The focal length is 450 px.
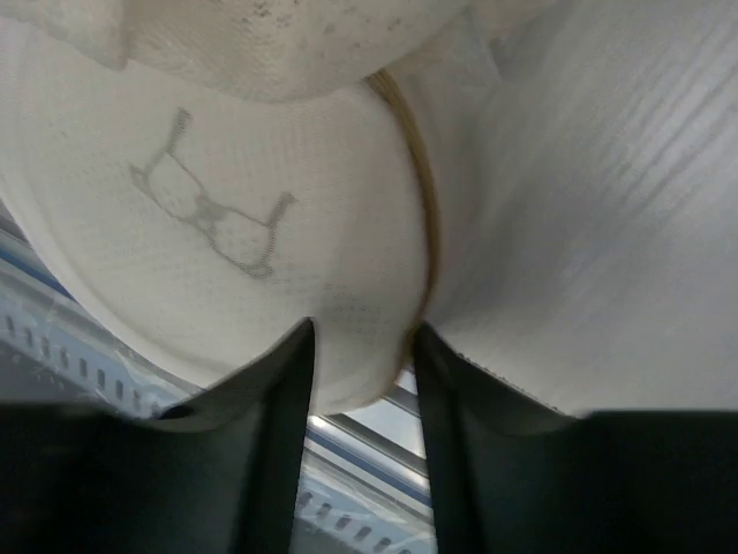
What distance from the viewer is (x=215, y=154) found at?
13.5cm

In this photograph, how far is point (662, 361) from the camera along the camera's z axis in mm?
125

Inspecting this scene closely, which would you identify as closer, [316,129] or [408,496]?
[316,129]

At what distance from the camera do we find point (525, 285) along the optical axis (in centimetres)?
12.8

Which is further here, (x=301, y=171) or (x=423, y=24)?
(x=301, y=171)

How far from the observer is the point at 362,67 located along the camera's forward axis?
0.332 ft

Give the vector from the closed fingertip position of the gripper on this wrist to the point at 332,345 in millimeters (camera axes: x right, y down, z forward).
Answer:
(-11, 7, 13)

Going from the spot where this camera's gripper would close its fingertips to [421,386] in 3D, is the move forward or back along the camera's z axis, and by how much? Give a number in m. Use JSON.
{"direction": "back", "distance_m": 0.025}

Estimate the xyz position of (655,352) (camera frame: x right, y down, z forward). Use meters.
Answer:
(0.079, 0.021, 0.124)

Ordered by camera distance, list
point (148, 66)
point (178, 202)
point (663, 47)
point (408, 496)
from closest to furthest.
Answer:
point (663, 47) → point (148, 66) → point (178, 202) → point (408, 496)

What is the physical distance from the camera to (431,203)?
12.3cm

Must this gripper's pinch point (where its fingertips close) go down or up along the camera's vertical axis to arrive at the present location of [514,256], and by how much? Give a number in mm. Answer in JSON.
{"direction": "up", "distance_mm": 23}

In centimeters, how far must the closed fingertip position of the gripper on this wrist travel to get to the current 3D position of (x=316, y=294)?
2.0

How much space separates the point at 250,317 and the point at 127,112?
7.9 cm

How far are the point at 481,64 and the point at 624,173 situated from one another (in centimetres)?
4.2

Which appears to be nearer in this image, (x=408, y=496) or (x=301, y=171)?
(x=301, y=171)

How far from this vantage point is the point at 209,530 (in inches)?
2.37

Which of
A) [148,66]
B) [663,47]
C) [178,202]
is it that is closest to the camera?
[663,47]

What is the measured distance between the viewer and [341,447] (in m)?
0.193

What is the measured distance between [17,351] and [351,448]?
0.198 metres

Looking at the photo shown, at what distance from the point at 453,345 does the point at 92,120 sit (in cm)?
13.5

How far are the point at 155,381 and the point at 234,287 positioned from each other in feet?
0.286

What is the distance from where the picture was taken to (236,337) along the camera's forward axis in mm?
179

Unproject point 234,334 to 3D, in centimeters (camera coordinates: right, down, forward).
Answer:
(-5.4, 2.3, 17.9)

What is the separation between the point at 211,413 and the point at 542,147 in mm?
93

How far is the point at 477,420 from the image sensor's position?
0.071 metres

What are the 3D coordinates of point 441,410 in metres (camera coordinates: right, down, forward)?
(0.014, 0.027, 0.091)
